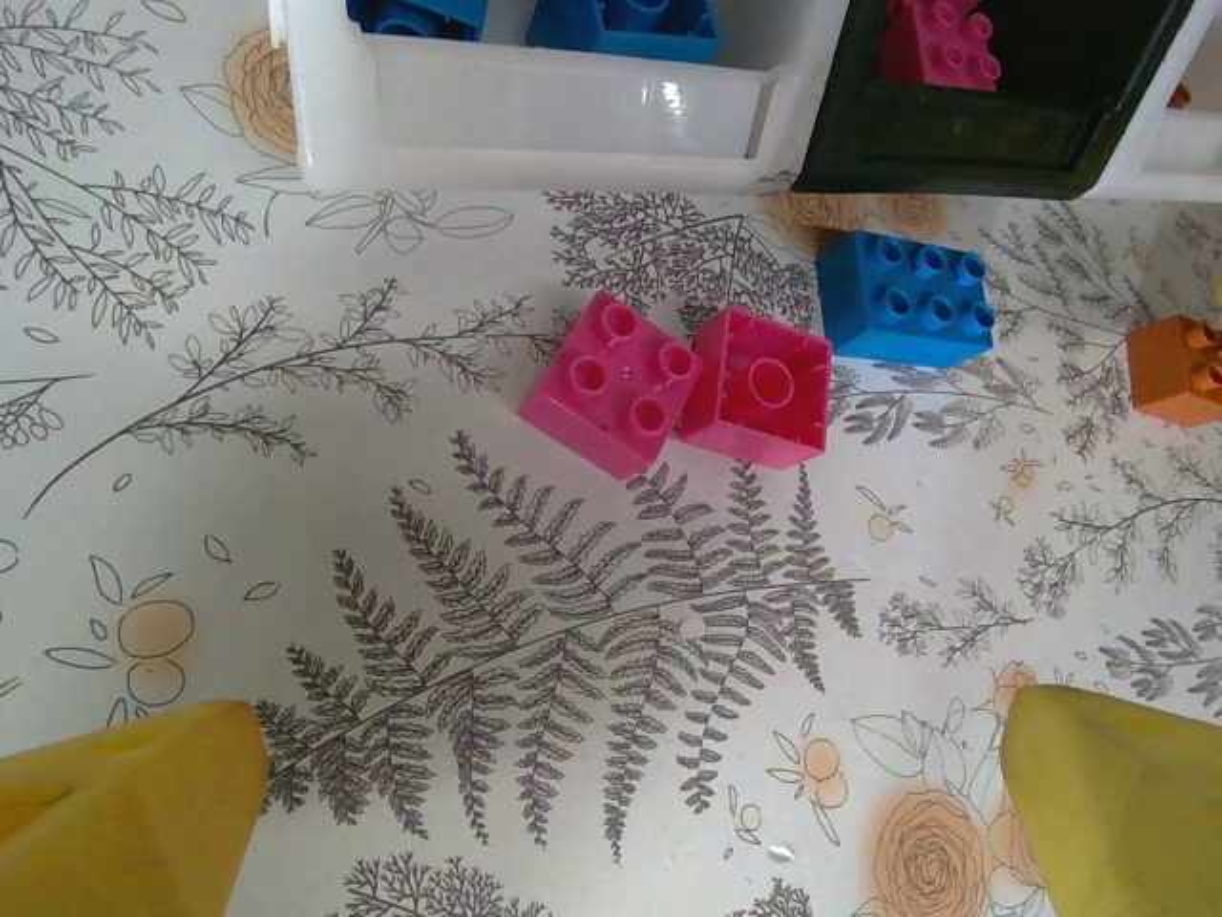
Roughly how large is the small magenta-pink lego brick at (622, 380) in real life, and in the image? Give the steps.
Physical size ≈ 3.6 cm
Opposite edges: (576, 451), (658, 327)
Size in pixels = √((658 − 576)² + (451 − 327)²) = 149 px
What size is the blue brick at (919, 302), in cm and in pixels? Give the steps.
Physical size ≈ 5.1 cm
Opposite edges: (820, 290), (992, 311)
Size in pixels = √((992 − 820)² + (311 − 290)²) = 173 px
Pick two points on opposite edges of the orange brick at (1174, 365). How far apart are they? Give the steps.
Physical size ≈ 3.8 cm
Opposite edges: (1174, 318), (1174, 421)
Size in pixels = 421 − 318 = 103 px
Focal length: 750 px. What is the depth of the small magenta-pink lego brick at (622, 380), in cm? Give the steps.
Depth = focal length × physical size ÷ size in pixels = 750 × 3.6 ÷ 149 = 18.1 cm
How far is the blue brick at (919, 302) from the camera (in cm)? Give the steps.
Depth = focal length × physical size ÷ size in pixels = 750 × 5.1 ÷ 173 = 22.1 cm
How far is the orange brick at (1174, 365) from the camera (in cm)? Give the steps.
Depth = focal length × physical size ÷ size in pixels = 750 × 3.8 ÷ 103 = 27.7 cm
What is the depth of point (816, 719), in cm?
19.2
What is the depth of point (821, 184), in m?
0.196
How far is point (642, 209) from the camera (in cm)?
21.0
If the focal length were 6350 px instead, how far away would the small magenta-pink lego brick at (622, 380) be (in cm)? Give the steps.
Depth = focal length × physical size ÷ size in pixels = 6350 × 3.6 ÷ 149 = 153.4 cm
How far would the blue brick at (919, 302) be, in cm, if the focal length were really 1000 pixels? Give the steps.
Depth = focal length × physical size ÷ size in pixels = 1000 × 5.1 ÷ 173 = 29.5 cm
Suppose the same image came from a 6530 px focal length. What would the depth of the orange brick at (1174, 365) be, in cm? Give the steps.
Depth = focal length × physical size ÷ size in pixels = 6530 × 3.8 ÷ 103 = 240.9 cm
